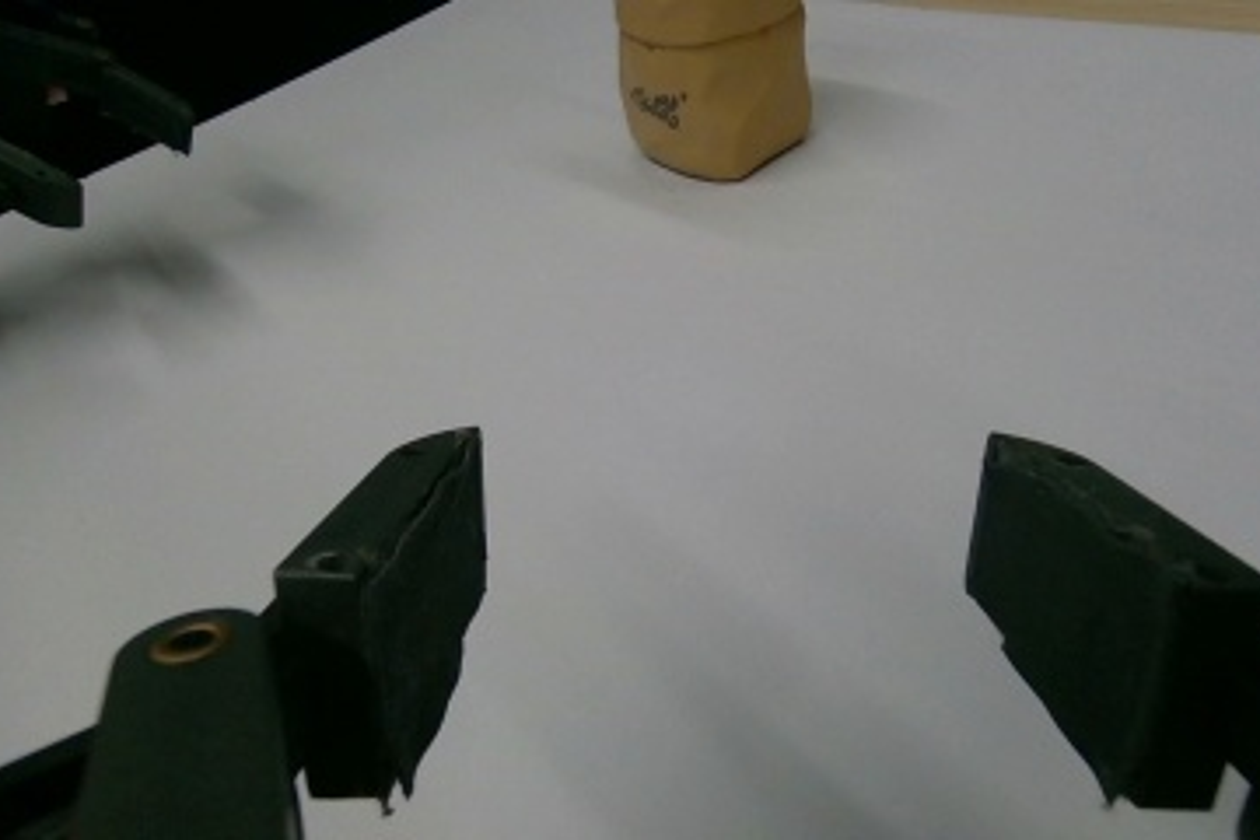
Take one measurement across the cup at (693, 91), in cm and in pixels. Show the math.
Real span ≈ 8.0 cm
Edge pixels: (621, 91), (810, 91)
Span in the image = 810 - 621 = 189 px
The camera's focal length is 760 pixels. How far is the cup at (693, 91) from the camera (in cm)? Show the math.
Distance = focal length * real span / span in the image = 760 * 8.0 / 189 = 32.2 cm
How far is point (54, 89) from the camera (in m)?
0.336
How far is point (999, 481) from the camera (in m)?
0.090
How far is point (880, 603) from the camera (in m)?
0.176
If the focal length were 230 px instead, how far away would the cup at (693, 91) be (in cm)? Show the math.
Distance = focal length * real span / span in the image = 230 * 8.0 / 189 = 9.7 cm
